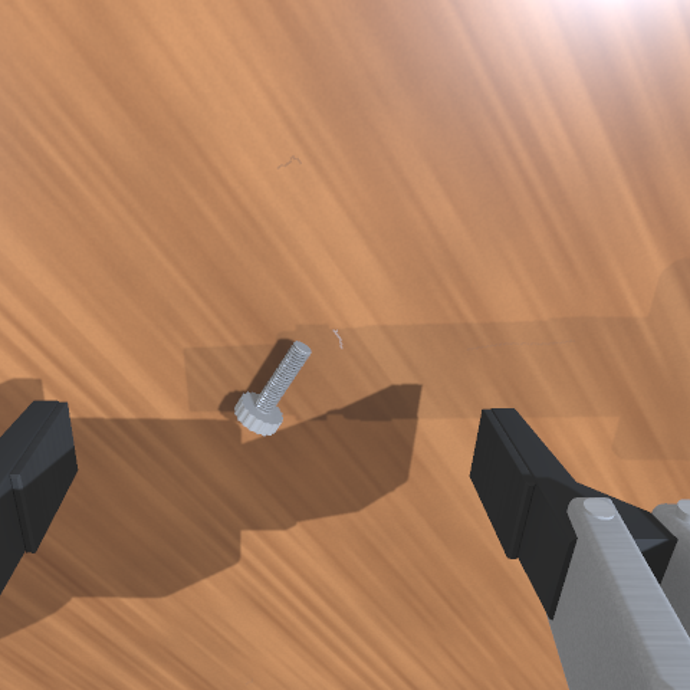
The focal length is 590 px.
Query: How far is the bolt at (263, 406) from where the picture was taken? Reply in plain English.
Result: 5.6 in, roughly.
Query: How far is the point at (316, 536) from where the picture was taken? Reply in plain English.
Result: 6.8 in, roughly.
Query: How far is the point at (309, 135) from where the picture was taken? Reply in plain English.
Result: 4.9 in, roughly.
